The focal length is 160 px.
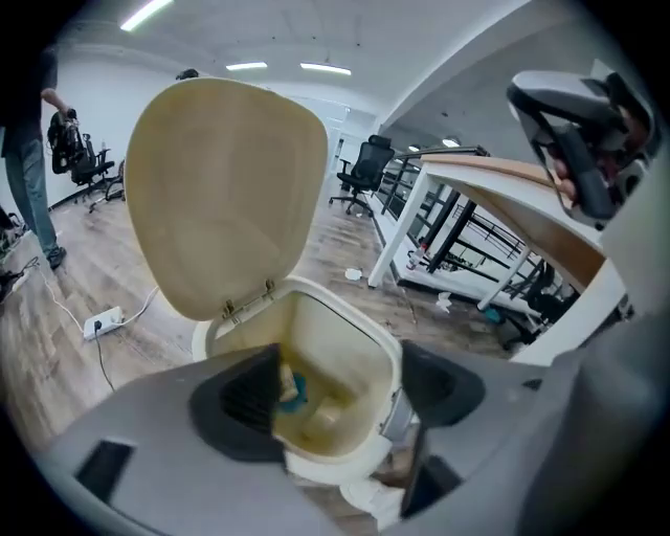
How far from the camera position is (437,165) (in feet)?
1.60

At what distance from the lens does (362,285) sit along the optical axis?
3.190ft

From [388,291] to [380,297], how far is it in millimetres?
104

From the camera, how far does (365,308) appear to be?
2.715ft

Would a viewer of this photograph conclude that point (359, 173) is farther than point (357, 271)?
Yes

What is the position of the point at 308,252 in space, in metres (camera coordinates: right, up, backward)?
(-0.209, 0.097, -1.099)

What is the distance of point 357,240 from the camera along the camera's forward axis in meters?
1.47

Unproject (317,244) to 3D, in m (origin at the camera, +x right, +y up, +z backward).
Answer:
(-0.158, 0.173, -1.223)

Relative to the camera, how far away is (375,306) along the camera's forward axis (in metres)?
0.86

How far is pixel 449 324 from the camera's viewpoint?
2.893 ft

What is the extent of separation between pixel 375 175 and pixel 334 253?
1599 millimetres

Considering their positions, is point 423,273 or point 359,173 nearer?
point 423,273

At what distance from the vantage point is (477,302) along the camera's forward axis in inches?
45.06

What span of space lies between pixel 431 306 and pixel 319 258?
0.85 metres

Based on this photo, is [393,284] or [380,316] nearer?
[380,316]

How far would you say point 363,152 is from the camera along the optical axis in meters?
2.04

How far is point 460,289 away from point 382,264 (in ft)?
2.63
